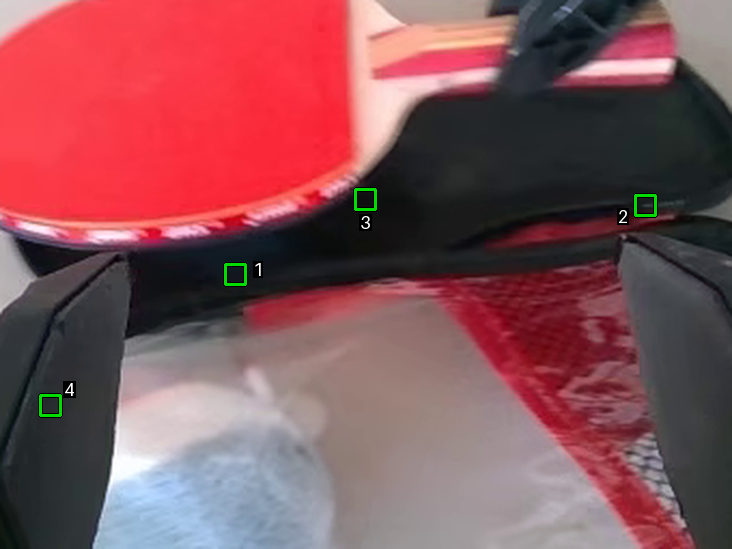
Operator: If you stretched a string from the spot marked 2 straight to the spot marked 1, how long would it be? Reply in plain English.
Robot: The actual distance between the spot marked 2 and the spot marked 1 is close to 14.4 centimetres.
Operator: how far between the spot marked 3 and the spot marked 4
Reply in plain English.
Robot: The real-world distance between the spot marked 3 and the spot marked 4 is approximately 22.8 centimetres.
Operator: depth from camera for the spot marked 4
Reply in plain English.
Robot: From the look of it, the spot marked 4 is 9.2 centimetres from the camera.
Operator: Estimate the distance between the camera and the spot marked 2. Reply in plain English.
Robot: The spot marked 2 lies at roughly 30.3 centimetres from the camera.
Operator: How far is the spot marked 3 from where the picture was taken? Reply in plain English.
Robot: The distance between the lens and the spot marked 3 is 31.4 centimetres.
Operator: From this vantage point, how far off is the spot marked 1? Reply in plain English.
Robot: The distance between the camera and the spot marked 1 comes out to 29.2 centimetres.
